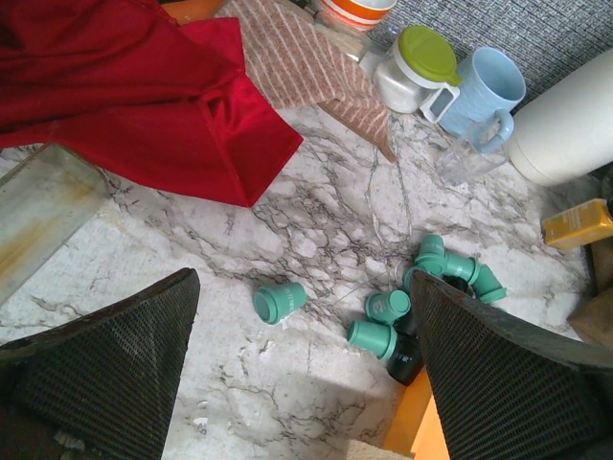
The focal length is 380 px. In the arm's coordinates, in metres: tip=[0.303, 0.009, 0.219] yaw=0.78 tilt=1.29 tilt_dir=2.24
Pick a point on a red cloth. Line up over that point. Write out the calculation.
Red cloth: pixel (154, 100)
Where the gripper would land: (212, 336)
Offset right in the picture ~ -0.080 m
Offset up in the picture ~ 0.216 m
Picture right, in the arm's axes = (cos(yaw), sin(yaw)) = (cos(0.78), sin(0.78)) = (0.711, 0.703)
Picture up, in the arm's axes = (-sin(yaw), cos(yaw)) = (-0.703, 0.711)
Move = offset right * picture right + offset up * picture up = -0.080 * (0.711, 0.703) + 0.216 * (-0.703, 0.711) = (-0.209, 0.097) m
Goal = tip + move = (0.303, 0.009) + (-0.209, 0.097) = (0.094, 0.106) m
Length of the move = sqrt((-0.209)**2 + 0.097**2) = 0.230 m
Lined up already (within 0.02 m)? 0.230 >= 0.02, so no
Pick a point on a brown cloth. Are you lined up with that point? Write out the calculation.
Brown cloth: pixel (294, 64)
Where the gripper would land: (212, 336)
Offset right in the picture ~ 0.059 m
Offset up in the picture ~ 0.302 m
Picture right, in the arm's axes = (cos(yaw), sin(yaw)) = (cos(0.78), sin(0.78)) = (0.711, 0.703)
Picture up, in the arm's axes = (-sin(yaw), cos(yaw)) = (-0.703, 0.711)
Move = offset right * picture right + offset up * picture up = 0.059 * (0.711, 0.703) + 0.302 * (-0.703, 0.711) = (-0.170, 0.256) m
Goal = tip + move = (0.303, 0.009) + (-0.170, 0.256) = (0.133, 0.265) m
Length of the move = sqrt((-0.170)**2 + 0.256**2) = 0.307 m
Lined up (within 0.02 m)? 0.307 >= 0.02, so no
